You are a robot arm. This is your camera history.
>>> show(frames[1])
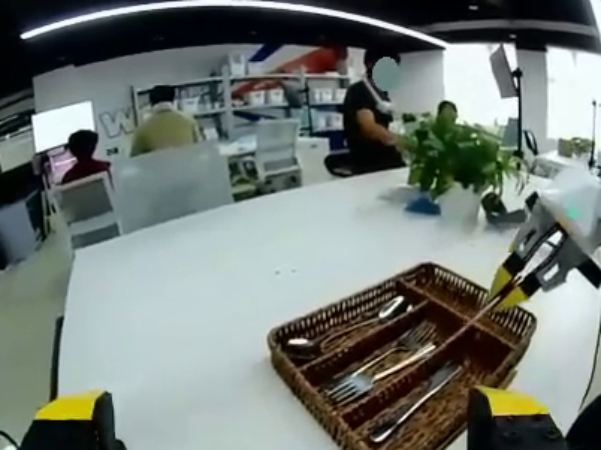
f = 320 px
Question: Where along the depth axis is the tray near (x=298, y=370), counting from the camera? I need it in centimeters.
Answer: 35 cm

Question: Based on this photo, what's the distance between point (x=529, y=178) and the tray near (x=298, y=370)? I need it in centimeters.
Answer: 186 cm

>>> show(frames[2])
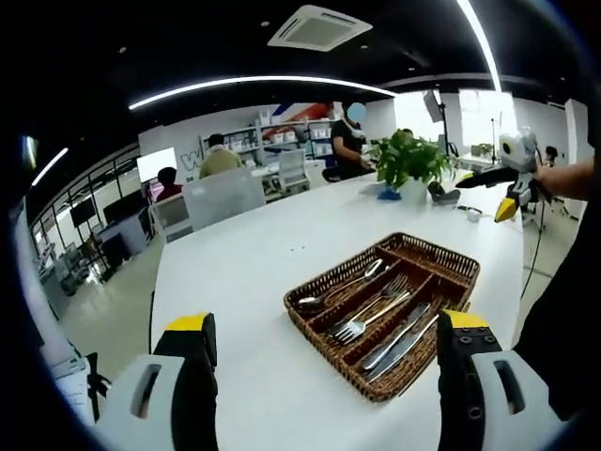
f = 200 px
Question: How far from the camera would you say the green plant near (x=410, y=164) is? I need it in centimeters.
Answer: 71 cm

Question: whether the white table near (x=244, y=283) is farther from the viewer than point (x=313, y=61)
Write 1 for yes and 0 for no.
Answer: 0

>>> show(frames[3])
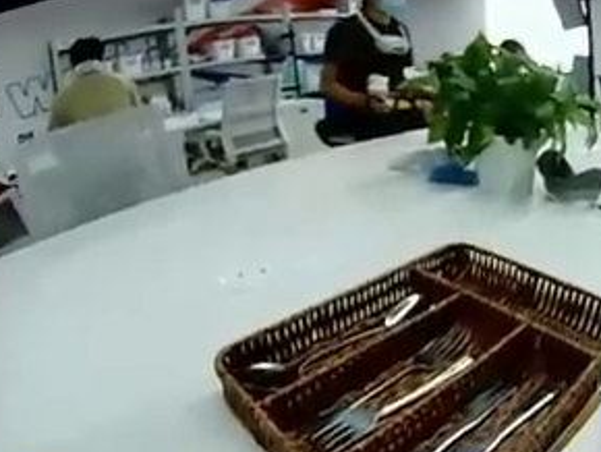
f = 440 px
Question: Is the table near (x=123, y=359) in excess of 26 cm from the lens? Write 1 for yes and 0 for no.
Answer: 1

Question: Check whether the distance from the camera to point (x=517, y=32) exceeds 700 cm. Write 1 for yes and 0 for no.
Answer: 0

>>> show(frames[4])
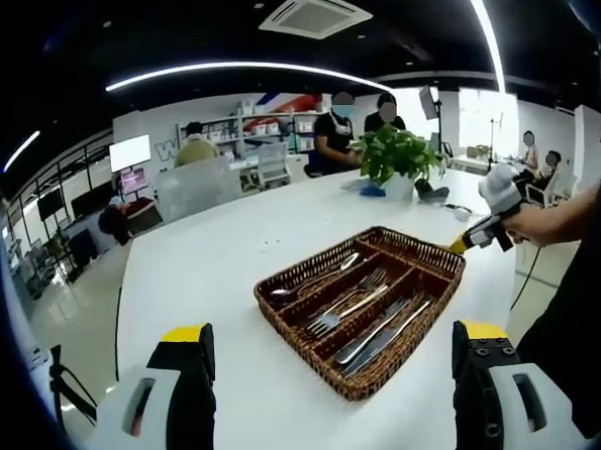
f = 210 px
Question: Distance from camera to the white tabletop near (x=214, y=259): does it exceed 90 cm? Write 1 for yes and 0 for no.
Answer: 0

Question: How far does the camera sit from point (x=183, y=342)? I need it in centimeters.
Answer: 8 cm

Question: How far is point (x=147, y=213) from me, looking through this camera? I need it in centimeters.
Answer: 152 cm

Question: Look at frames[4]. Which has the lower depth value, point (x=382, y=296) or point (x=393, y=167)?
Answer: point (x=382, y=296)

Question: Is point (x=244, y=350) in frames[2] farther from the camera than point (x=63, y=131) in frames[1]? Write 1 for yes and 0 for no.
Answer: 0

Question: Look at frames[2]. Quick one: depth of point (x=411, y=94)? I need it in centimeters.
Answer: 413 cm

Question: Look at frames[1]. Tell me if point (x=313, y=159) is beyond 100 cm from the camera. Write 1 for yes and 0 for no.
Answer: 1

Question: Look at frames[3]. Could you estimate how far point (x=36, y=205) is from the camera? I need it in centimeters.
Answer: 101 cm

